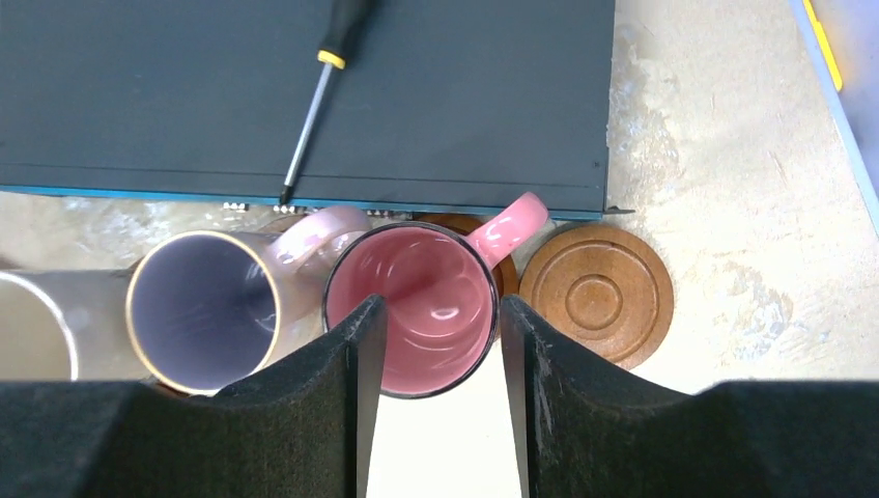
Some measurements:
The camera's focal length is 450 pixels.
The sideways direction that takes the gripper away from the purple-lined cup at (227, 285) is right.
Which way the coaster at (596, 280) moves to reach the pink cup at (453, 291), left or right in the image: left.
